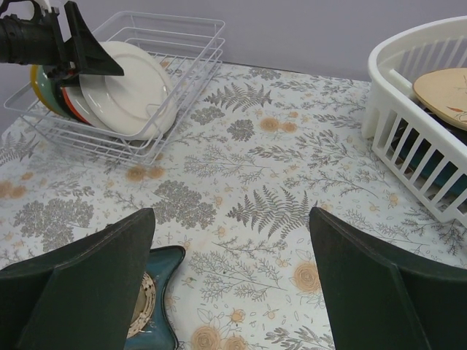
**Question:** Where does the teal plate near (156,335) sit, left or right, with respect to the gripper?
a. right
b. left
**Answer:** b

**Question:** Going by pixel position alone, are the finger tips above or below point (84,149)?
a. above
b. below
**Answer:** b

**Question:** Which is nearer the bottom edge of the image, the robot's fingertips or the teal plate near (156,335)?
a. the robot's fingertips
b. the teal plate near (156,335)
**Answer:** b

